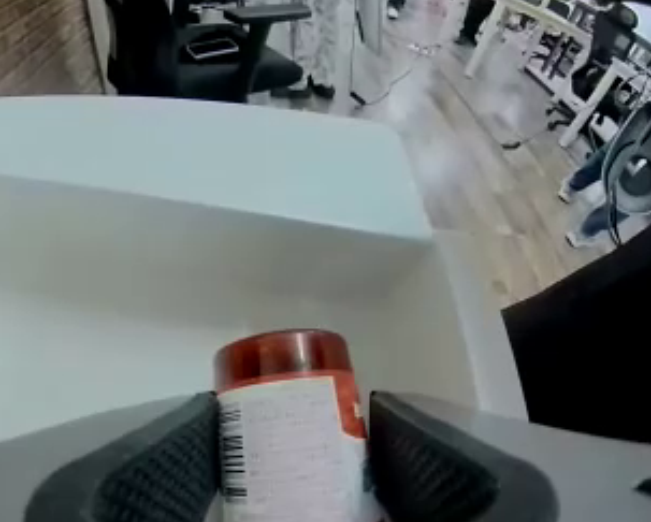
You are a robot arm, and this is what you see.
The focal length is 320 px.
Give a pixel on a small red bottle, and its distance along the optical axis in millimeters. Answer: x=291, y=467, 90 mm
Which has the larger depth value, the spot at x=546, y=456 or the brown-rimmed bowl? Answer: I don't see any brown-rimmed bowl in this image.
